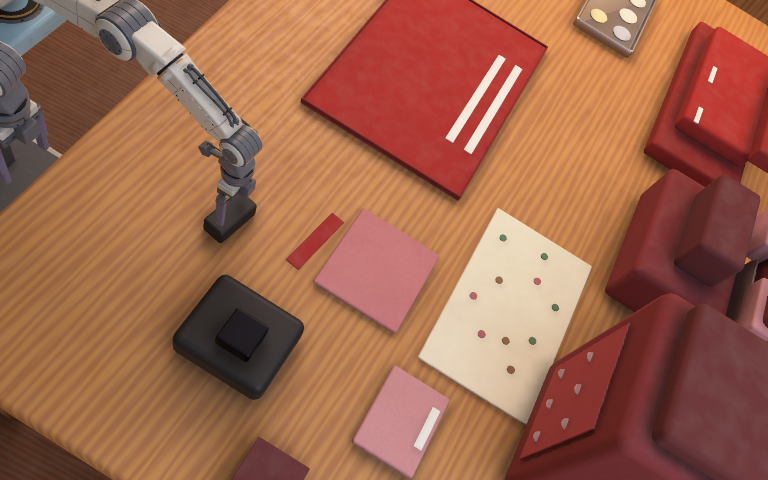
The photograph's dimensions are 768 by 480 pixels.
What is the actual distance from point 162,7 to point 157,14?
0.044m

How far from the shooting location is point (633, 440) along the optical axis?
110.7 centimetres

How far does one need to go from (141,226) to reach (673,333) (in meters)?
1.136

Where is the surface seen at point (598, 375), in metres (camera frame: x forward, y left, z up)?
(1.322, -0.414, -0.261)

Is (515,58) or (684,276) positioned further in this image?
(515,58)

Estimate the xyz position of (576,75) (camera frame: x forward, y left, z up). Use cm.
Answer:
(218.2, -61.3, 52.4)

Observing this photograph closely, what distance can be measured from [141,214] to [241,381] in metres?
0.474

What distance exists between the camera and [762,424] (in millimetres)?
1125

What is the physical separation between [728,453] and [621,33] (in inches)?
64.46

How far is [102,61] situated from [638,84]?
1931 mm

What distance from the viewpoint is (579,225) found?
1905 millimetres

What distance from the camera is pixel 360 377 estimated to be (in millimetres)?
1534

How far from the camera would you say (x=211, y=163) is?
1680 mm

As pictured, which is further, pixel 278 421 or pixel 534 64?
pixel 534 64

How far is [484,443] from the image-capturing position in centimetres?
154.2

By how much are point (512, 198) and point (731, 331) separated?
78.3 centimetres

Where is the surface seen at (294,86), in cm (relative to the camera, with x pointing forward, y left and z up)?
(185.8, 24.3, 41.6)

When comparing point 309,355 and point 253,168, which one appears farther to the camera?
point 309,355

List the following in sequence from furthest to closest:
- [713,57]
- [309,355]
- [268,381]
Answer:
[713,57]
[309,355]
[268,381]

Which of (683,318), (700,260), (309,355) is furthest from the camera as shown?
(700,260)

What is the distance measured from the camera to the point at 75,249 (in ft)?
4.896

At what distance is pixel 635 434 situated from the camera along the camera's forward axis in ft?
3.647

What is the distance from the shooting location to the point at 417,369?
157.9cm
